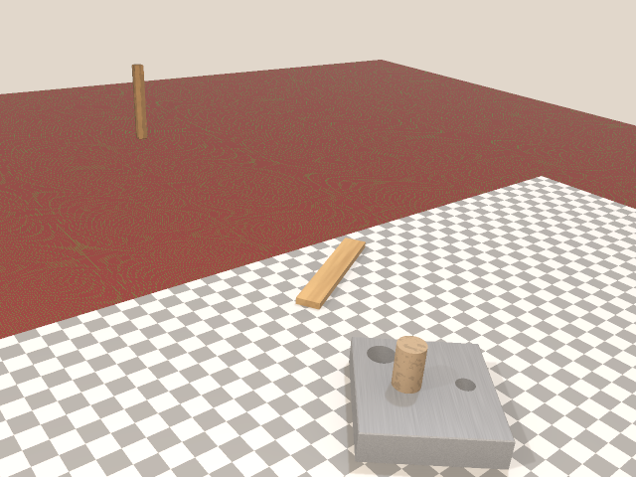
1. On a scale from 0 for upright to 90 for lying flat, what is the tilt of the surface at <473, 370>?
roughly 90°
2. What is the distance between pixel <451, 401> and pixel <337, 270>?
roughly 14.0 centimeters
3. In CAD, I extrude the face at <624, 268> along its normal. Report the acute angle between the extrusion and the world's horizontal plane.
roughly 90°
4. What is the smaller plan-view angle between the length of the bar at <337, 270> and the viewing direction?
roughly 19°
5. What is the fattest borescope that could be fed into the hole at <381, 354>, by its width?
roughly 1.4 centimeters
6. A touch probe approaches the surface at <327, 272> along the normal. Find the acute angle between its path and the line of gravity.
roughly 0°
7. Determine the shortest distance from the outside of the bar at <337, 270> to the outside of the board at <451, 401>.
roughly 4.9 centimeters
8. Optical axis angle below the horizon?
roughly 25°
